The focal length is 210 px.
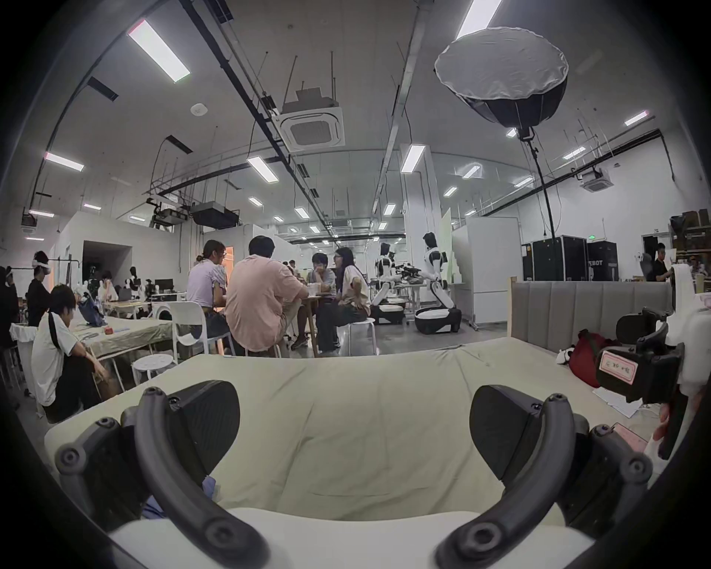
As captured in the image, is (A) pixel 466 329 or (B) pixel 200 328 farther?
(A) pixel 466 329

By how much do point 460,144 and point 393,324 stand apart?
5866 mm

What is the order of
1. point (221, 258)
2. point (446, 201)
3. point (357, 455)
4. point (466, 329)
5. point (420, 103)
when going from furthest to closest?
point (446, 201)
point (420, 103)
point (466, 329)
point (221, 258)
point (357, 455)

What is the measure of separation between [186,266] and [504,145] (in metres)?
11.27

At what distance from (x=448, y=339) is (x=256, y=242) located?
2.56 m

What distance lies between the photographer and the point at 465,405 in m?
0.53

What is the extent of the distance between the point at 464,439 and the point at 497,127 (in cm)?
700.4

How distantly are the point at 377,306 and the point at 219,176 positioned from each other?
7091 millimetres

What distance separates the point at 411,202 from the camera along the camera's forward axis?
5849 mm

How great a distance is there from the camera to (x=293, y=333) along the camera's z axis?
2.91 m

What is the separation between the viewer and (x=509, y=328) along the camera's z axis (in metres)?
1.09

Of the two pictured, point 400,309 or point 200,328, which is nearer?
point 200,328

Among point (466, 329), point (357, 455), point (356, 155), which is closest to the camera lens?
point (357, 455)

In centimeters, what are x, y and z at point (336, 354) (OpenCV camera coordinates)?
(-21.2, 76.3, 222.9)

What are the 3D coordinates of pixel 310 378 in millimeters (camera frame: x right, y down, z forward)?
(-192, 395, 822)

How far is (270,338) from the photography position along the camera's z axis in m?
1.36

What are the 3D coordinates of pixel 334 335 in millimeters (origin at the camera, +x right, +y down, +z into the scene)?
(-233, 549, 2272)

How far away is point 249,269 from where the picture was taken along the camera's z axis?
1409 millimetres

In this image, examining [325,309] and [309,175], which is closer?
[325,309]

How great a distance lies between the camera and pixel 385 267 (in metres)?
3.82

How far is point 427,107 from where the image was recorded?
3722mm

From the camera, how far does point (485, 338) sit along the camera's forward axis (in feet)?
7.98

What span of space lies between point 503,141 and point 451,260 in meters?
5.05
